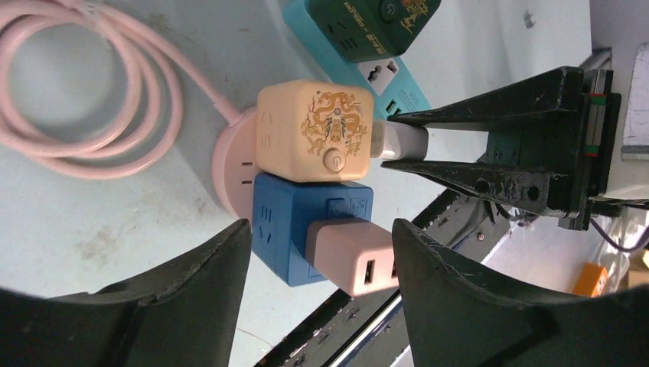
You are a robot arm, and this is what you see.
**If the plug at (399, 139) tows the blue cube at (291, 204) behind it, which way is the pair heading in the image, left or right?**
Right

**If a cover slid in from the right edge of the image, would the blue cube at (291, 204) be hidden after or before the plug?**
After

**Were the two exactly the same model, which would appear bigger in this gripper's view, the socket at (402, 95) or the blue cube at (291, 204)?**
The blue cube

**If the blue cube at (291, 204) and the socket were lined up directly in front of the lens without changing how far each is from it, which would stay fully visible, the socket or the blue cube at (291, 204)?**
The blue cube

